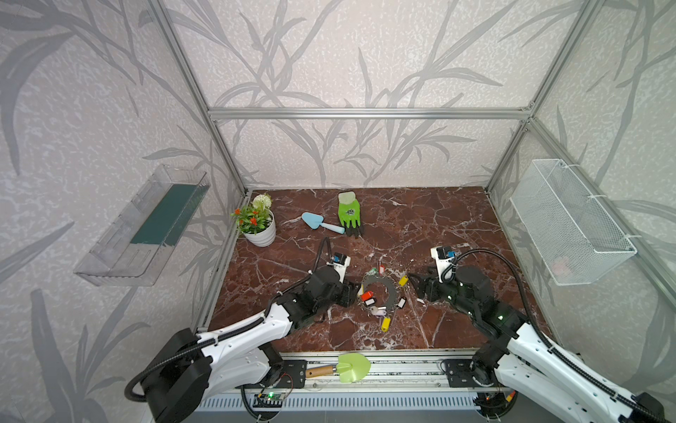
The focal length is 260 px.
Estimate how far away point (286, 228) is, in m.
1.091
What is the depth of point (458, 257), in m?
0.661
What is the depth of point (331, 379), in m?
0.743
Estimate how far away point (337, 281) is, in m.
0.637
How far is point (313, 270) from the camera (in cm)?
63.0
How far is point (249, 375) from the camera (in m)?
0.585
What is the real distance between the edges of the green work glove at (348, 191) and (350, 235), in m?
0.226
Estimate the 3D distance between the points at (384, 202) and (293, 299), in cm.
67.9
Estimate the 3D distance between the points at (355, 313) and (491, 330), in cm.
43.9
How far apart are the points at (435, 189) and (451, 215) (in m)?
0.157
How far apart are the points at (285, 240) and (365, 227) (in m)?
0.334
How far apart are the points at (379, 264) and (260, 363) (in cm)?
51.3
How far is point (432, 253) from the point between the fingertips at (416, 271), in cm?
10.6
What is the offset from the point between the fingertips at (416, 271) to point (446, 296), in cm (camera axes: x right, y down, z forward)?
4.9, 3.8, -11.6
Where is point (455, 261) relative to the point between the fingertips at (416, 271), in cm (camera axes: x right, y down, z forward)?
7.1, -5.1, -11.9
